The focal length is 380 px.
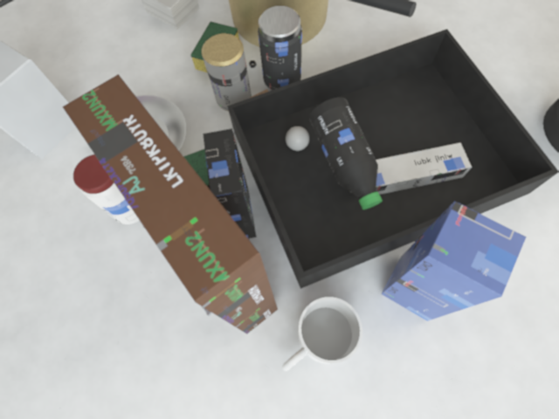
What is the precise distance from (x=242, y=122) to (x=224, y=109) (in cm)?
6.2

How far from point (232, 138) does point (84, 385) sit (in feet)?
1.32

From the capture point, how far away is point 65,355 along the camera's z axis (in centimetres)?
54.8

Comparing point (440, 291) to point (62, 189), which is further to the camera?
point (62, 189)

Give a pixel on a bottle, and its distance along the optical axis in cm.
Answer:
(347, 149), 54.2 cm

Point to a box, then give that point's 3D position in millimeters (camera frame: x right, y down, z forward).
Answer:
[455, 264], at (166, 52, 360)

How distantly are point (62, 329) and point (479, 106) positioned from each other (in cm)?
74.6

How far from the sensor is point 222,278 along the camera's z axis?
0.27m

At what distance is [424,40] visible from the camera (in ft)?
2.12

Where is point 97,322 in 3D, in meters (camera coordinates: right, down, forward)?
(-0.269, 0.167, 0.564)

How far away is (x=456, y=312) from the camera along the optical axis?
549 mm

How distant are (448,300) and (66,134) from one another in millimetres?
673

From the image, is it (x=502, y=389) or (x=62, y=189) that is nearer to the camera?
(x=502, y=389)

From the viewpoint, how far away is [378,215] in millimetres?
607

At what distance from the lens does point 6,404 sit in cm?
52.7

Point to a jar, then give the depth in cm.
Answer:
(280, 46), 60.2 cm

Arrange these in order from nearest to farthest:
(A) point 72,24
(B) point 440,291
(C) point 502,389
(B) point 440,291 → (C) point 502,389 → (A) point 72,24

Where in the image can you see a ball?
(297, 138)

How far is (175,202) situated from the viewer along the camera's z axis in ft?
0.96

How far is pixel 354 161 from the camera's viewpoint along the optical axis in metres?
0.54

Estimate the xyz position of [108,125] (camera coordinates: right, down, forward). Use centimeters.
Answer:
(-14.5, -7.1, 32.4)
